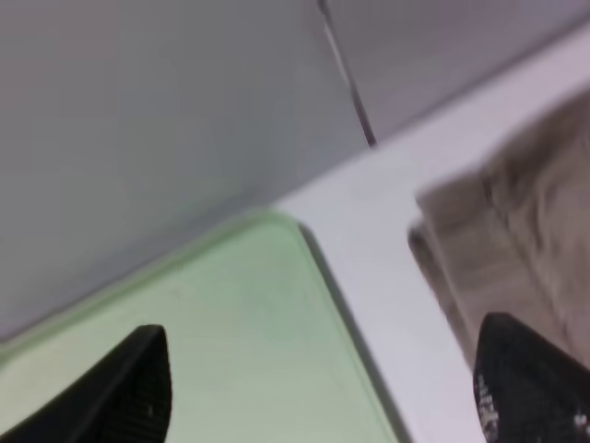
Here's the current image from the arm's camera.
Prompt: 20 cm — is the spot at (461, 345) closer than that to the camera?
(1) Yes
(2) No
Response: 2

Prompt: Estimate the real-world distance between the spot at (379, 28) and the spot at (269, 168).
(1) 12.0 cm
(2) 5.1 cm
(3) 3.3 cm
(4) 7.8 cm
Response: 1

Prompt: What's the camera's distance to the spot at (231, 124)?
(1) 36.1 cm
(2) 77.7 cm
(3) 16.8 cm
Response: 1

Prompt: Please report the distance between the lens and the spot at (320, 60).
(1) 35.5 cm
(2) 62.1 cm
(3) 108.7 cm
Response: 1

